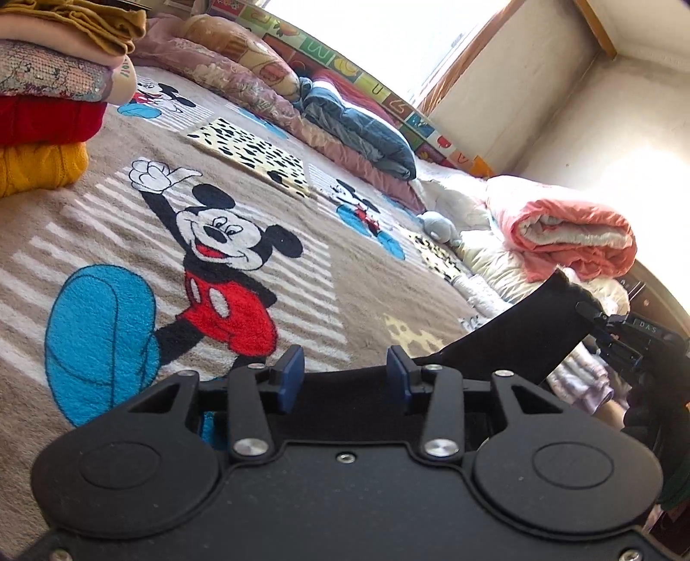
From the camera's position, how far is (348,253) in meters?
0.490

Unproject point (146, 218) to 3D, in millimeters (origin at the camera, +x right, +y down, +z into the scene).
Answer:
(-188, -56, 257)

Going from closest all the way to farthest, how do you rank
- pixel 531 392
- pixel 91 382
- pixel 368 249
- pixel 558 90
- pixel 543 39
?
pixel 531 392 → pixel 91 382 → pixel 368 249 → pixel 543 39 → pixel 558 90

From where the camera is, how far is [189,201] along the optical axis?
33.2cm

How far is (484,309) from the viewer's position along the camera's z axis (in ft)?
2.359

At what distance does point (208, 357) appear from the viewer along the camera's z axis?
19.7 cm

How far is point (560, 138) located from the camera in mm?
1557

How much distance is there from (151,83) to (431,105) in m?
1.429

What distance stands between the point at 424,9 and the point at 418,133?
76.8 cm

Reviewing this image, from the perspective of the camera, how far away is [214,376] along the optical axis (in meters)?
0.188

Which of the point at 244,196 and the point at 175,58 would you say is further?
the point at 175,58

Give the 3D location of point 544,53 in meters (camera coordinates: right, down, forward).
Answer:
(1.259, -1.434, 1.369)

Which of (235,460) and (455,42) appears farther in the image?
(455,42)

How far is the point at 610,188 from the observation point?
118.0 centimetres

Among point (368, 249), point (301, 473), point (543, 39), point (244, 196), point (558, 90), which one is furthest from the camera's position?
point (558, 90)

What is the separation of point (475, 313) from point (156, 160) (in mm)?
690

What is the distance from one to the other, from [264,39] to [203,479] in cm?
166.1

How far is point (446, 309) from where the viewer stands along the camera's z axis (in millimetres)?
585

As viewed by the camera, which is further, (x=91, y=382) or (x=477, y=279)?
(x=477, y=279)

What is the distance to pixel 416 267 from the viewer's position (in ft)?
2.291

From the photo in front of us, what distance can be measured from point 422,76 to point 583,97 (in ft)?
3.794

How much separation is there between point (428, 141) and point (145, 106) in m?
1.502

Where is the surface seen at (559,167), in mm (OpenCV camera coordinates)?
(1268, -657, 1517)
